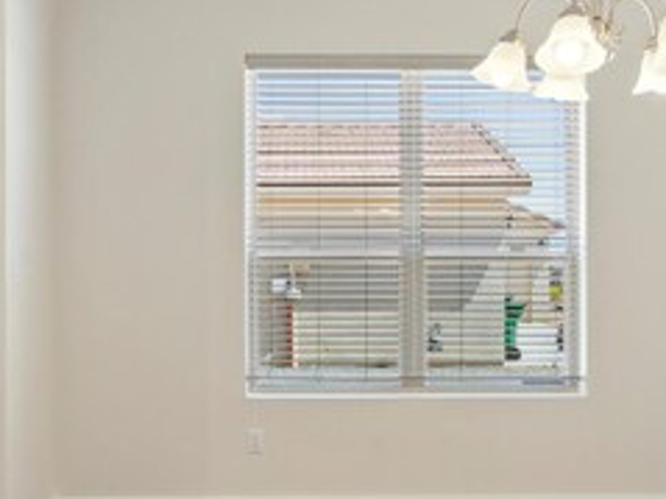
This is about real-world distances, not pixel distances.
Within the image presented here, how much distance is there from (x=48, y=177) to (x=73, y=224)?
27 cm

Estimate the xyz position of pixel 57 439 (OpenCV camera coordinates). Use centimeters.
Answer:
(-141, 97, 479)

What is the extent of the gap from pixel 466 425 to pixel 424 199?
1196 millimetres

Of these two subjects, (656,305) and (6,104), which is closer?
(6,104)

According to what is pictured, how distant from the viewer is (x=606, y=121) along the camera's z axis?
4975 millimetres

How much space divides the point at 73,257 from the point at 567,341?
2607 millimetres

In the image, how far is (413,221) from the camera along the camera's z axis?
504 cm

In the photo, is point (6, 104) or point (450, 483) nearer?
point (6, 104)

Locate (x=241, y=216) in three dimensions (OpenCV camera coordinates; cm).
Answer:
(-47, -17, 488)

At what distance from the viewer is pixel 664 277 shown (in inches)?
195

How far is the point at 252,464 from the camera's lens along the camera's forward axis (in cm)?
486

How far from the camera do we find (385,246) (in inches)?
198

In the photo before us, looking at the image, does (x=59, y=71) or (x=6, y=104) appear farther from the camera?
(x=59, y=71)

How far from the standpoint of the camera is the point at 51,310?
4.75 m

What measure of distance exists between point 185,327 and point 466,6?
2.20 meters

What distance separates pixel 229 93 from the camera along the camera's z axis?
4.91 meters

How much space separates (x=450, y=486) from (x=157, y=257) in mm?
1911

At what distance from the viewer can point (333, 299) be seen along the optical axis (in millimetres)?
5031

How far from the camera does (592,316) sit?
4958 mm

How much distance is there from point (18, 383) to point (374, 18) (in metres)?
2.53

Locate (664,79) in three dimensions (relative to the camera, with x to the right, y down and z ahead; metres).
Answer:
(0.81, -0.42, 2.37)
